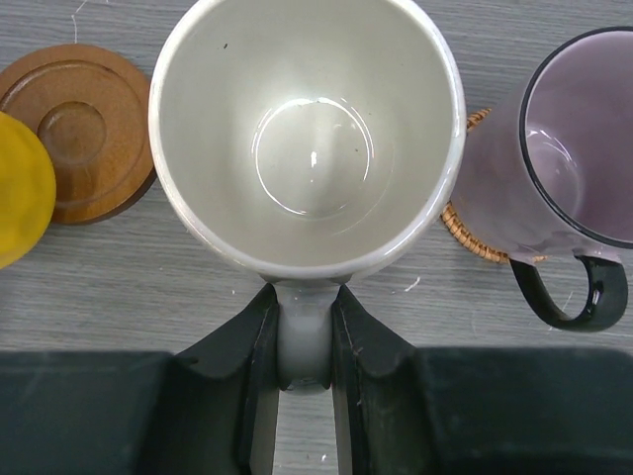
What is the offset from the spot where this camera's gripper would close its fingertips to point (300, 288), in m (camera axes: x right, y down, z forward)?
(-0.001, -0.004, -0.037)

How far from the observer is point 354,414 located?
75 mm

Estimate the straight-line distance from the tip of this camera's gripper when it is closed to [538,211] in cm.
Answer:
9.7

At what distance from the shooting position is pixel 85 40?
9.60 inches

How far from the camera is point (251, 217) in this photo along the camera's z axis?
0.131 m

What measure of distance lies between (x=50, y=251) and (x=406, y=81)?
22.1 centimetres

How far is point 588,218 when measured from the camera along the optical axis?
0.212m

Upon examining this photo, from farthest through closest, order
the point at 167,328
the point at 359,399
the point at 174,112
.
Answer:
the point at 167,328 → the point at 174,112 → the point at 359,399

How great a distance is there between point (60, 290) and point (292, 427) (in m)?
0.157

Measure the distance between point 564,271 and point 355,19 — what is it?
0.208 metres

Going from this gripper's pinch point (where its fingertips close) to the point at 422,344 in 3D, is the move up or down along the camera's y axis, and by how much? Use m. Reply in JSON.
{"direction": "down", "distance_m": 0.043}

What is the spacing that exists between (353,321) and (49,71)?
9.67 inches

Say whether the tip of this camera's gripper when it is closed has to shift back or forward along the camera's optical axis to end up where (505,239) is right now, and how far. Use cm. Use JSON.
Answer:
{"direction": "forward", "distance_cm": 4.7}

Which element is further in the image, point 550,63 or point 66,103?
point 66,103

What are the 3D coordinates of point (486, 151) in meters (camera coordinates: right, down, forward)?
(0.080, -0.041, 0.176)

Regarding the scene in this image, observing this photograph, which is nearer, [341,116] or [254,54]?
[254,54]

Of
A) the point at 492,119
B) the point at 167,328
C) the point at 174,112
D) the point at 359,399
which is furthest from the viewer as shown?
the point at 167,328

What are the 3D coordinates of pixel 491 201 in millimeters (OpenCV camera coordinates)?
(84, -19, 181)

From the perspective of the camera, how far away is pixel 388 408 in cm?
5.1

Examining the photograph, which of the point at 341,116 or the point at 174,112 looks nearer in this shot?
the point at 174,112

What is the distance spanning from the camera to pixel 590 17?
0.844ft

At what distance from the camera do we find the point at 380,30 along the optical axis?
10.9 centimetres

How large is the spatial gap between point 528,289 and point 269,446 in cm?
15.4

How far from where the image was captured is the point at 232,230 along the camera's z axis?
0.366ft

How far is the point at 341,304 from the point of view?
115 mm

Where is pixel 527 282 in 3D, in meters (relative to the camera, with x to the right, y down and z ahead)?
(0.113, 0.021, 0.202)
